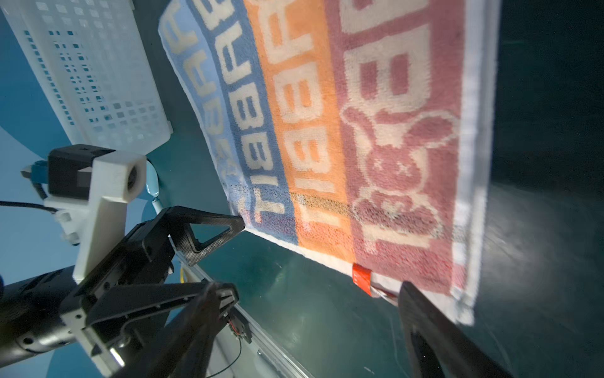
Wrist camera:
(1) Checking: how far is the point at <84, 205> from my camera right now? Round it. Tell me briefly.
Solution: 15 cm, roughly.
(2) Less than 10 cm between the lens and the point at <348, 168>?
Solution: nope
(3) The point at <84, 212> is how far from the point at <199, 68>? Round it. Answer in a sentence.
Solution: The distance is about 15 cm.
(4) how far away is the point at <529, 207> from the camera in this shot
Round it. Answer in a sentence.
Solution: I'd say 10 cm.
